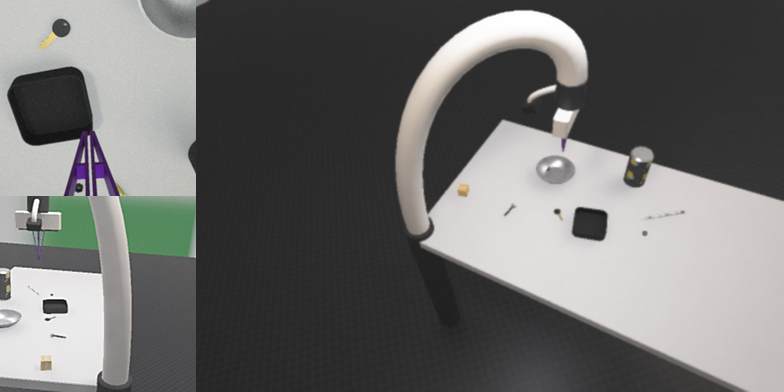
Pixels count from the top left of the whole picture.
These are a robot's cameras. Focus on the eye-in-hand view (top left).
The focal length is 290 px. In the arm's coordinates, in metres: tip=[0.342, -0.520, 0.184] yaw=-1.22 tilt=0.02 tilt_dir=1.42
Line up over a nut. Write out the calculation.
Nut: pixel (79, 189)
Where the gripper would land: (86, 19)
Offset right in the image ≈ -0.022 m
Offset up in the image ≈ -0.268 m
Image right, in the arm's axes = (cos(yaw), sin(yaw)) = (cos(-1.22), sin(-1.22)) = (0.344, -0.939)
Image up, in the arm's axes = (-sin(yaw), cos(yaw)) = (0.939, 0.344)
Move = offset right · image right + offset up · image up = -0.022 · (0.344, -0.939) + (-0.268) · (0.939, 0.344) = (-0.259, -0.072) m
Goal = tip + move = (0.342, -0.520) + (-0.259, -0.072) = (0.083, -0.592) m
Distance to move = √((-0.259)² + (-0.072)²) = 0.269 m
Lined up already (within 0.02 m)? 0.269 ≥ 0.02, so no
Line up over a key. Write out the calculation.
Key: pixel (56, 32)
Where the gripper would land: (86, 19)
Offset right in the image ≈ -0.037 m
Offset up in the image ≈ -0.013 m
Image right, in the arm's axes = (cos(yaw), sin(yaw)) = (cos(-1.22), sin(-1.22)) = (0.344, -0.939)
Image up, in the arm's axes = (-sin(yaw), cos(yaw)) = (0.939, 0.344)
Move = offset right · image right + offset up · image up = -0.037 · (0.344, -0.939) + (-0.013) · (0.939, 0.344) = (-0.025, 0.030) m
Goal = tip + move = (0.342, -0.520) + (-0.025, 0.030) = (0.317, -0.490) m
Distance to move = √((-0.025)² + 0.030²) = 0.039 m
Lined up already (within 0.02 m)? 0.039 ≥ 0.02, so no
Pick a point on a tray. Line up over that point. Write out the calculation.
Tray: pixel (51, 106)
Where the gripper would land: (86, 19)
Offset right in the image ≈ -0.053 m
Offset up in the image ≈ -0.115 m
Image right, in the arm's axes = (cos(yaw), sin(yaw)) = (cos(-1.22), sin(-1.22)) = (0.344, -0.939)
Image up, in the arm's axes = (-sin(yaw), cos(yaw)) = (0.939, 0.344)
Move = offset right · image right + offset up · image up = -0.053 · (0.344, -0.939) + (-0.115) · (0.939, 0.344) = (-0.126, 0.010) m
Goal = tip + move = (0.342, -0.520) + (-0.126, 0.010) = (0.216, -0.510) m
Distance to move = √((-0.126)² + 0.010²) = 0.126 m
Lined up already (within 0.02 m)? 0.126 ≥ 0.02, so no
